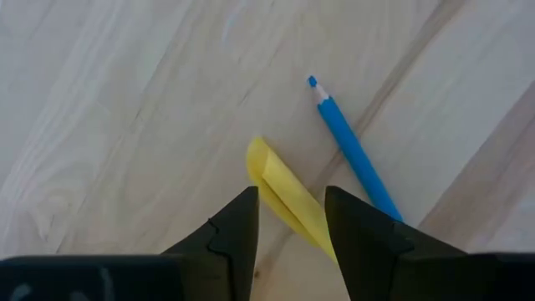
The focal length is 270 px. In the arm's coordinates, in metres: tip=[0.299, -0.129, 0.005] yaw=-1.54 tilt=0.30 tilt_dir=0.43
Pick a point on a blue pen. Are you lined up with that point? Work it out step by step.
Blue pen: pixel (355, 150)
Going straight down, the gripper lands at: (295, 195)
Gap right in the image ≈ 0.026 m
Gap up in the image ≈ 0.019 m
Image right, in the arm's axes = (cos(yaw), sin(yaw)) = (cos(-1.54), sin(-1.54)) = (0.031, -1.000)
Image up, in the arm's axes = (-sin(yaw), cos(yaw)) = (1.000, 0.031)
Move = gap right × image right + gap up × image up = 0.026 × (0.031, -1.000) + 0.019 × (1.000, 0.031) = (0.020, -0.025) m
Goal = tip + move = (0.299, -0.129) + (0.020, -0.025) = (0.319, -0.154) m
Distance to move = √(0.020² + (-0.025)²) = 0.032 m
Lined up (within 0.02 m)? 0.032 ≥ 0.02, so no
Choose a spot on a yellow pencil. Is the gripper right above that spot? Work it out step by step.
Yellow pencil: pixel (287, 203)
Going straight down, the gripper lands at: (295, 195)
Gap right in the image ≈ -0.003 m
Gap up in the image ≈ -0.004 m
Image right, in the arm's axes = (cos(yaw), sin(yaw)) = (cos(-1.54), sin(-1.54)) = (0.031, -1.000)
Image up, in the arm's axes = (-sin(yaw), cos(yaw)) = (1.000, 0.031)
Move = gap right × image right + gap up × image up = -0.003 × (0.031, -1.000) + (-0.004) × (1.000, 0.031) = (-0.004, 0.003) m
Goal = tip + move = (0.299, -0.129) + (-0.004, 0.003) = (0.295, -0.126) m
Distance to move = √((-0.004)² + 0.003²) = 0.005 m
Lined up (within 0.02 m)? 0.005 < 0.02, so yes
